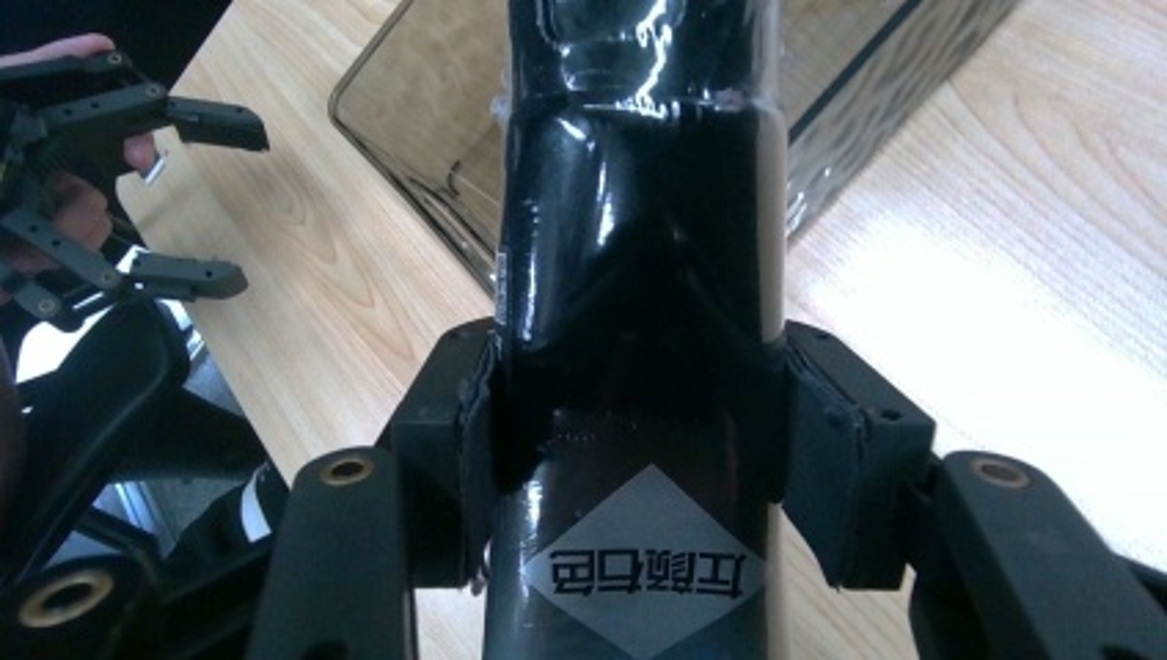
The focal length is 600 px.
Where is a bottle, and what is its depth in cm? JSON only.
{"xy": [642, 463], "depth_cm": 7.8}
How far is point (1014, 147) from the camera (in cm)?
20.3
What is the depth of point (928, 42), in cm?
17.4
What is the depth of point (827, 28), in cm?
23.5
